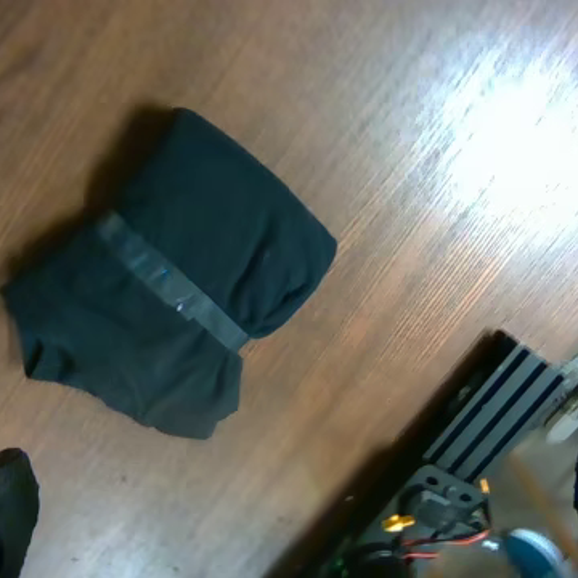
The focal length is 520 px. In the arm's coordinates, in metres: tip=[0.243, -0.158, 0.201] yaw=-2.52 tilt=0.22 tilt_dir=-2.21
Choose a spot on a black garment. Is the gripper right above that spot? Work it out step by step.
Black garment: at (209, 207)
Going straight down, the gripper lands at: (211, 231)
Gap right in the image ≈ -0.001 m
Gap up in the image ≈ 0.012 m
Image right, in the arm's axes = (cos(yaw), sin(yaw)) = (cos(-2.52), sin(-2.52)) = (-0.813, -0.582)
Image up, in the arm's axes = (-sin(yaw), cos(yaw)) = (0.582, -0.813)
Move = gap right × image right + gap up × image up = -0.001 × (-0.813, -0.582) + 0.012 × (0.582, -0.813) = (0.008, -0.009) m
New position = tip + move = (0.243, -0.158) + (0.008, -0.009) = (0.251, -0.167) m
Distance to move = √(0.008² + (-0.009)²) = 0.012 m
Lined up (within 0.02 m)? 0.012 < 0.02, so yes
